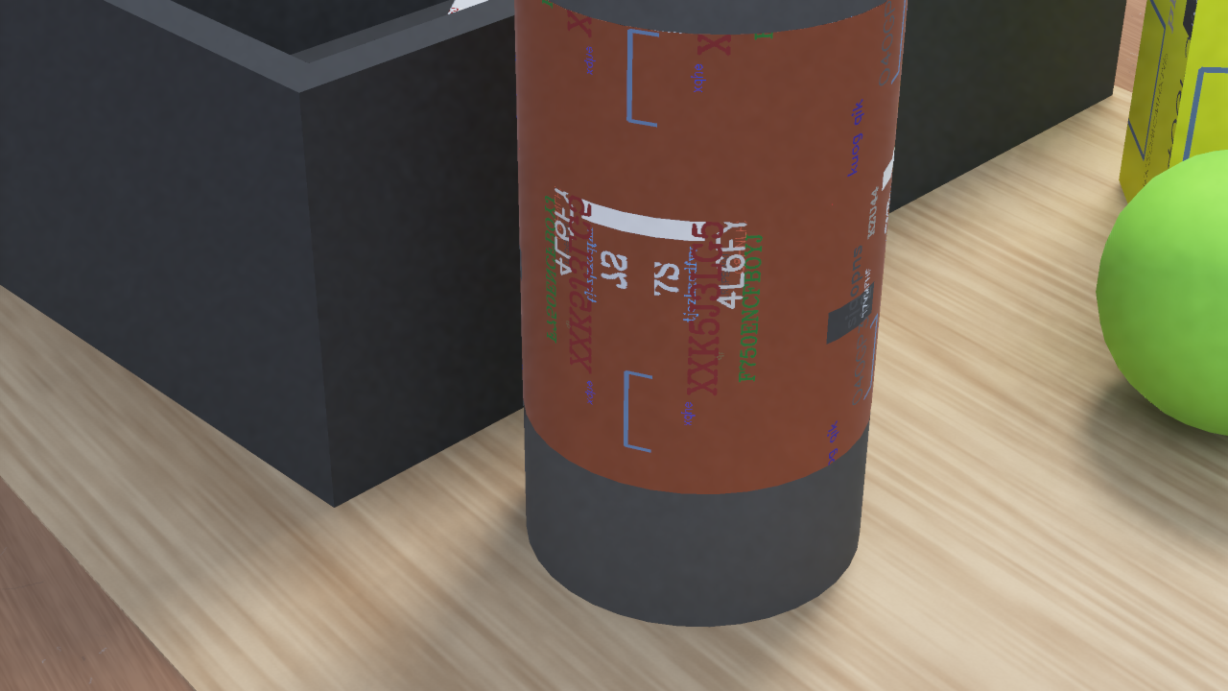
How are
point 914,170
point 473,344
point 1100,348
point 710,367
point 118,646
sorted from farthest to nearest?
point 914,170 → point 1100,348 → point 473,344 → point 118,646 → point 710,367

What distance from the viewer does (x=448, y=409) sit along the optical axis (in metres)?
0.538

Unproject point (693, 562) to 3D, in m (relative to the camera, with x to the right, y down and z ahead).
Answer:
(0.019, 0.052, 0.468)

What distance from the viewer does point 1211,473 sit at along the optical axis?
0.535 m

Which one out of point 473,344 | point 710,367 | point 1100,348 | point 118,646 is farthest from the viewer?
point 1100,348

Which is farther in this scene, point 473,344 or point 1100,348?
point 1100,348

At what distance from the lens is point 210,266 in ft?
1.700

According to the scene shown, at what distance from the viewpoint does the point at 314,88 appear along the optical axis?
0.460 m

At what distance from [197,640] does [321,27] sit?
1.198 ft

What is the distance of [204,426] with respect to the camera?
0.552m

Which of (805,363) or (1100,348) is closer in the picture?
(805,363)

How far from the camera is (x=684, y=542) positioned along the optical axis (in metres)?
0.465

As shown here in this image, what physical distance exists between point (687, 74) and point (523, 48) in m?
0.046

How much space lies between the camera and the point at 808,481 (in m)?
0.465

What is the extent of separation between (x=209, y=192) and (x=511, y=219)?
8.1cm

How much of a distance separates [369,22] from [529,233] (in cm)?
36.8

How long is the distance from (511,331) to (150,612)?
128mm

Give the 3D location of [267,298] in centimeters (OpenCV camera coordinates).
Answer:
(-9.0, -1.2, 50.3)

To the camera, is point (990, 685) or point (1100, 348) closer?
point (990, 685)

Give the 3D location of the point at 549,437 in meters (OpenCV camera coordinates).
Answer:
(-0.016, 0.022, 0.472)

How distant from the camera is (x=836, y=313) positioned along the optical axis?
1.458ft

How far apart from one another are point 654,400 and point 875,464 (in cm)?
11.4

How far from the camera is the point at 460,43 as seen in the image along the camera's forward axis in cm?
48.9
